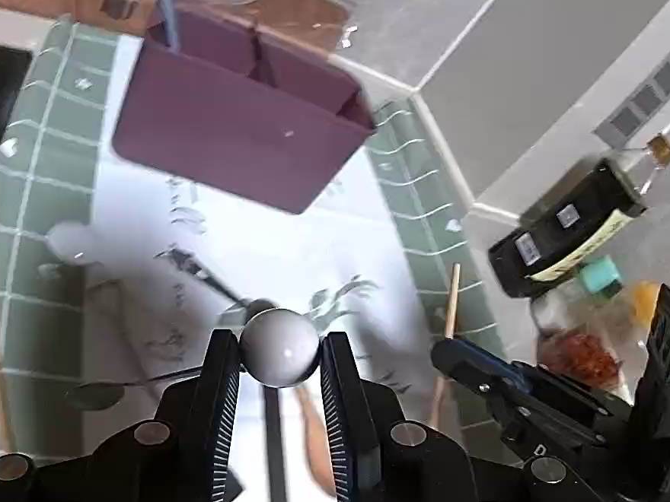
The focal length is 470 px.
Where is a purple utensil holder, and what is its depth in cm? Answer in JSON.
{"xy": [243, 113], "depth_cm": 33.0}
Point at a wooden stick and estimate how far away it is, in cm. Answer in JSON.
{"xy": [1, 426], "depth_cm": 20.1}
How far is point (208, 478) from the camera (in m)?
0.070
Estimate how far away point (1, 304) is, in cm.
24.0
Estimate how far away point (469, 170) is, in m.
0.507
